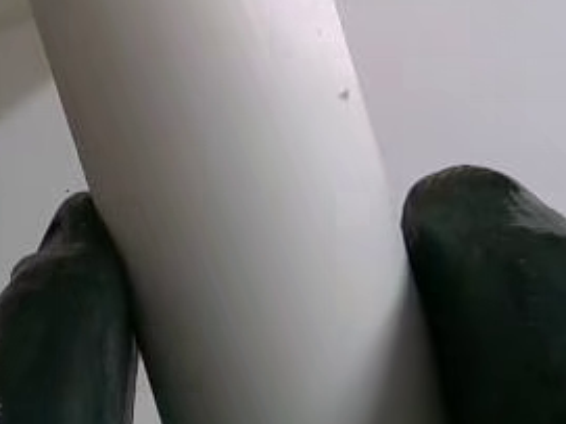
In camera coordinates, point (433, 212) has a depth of 3.3 inches.
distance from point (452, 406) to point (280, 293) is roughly 0.7 inches
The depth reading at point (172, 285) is 3.1 inches.
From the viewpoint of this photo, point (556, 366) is 2.5 inches away.
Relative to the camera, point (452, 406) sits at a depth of 3.1 inches.
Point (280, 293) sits 3.0 inches from the camera.
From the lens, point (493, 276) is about 2.8 inches away.
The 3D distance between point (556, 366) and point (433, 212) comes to 0.9 inches.
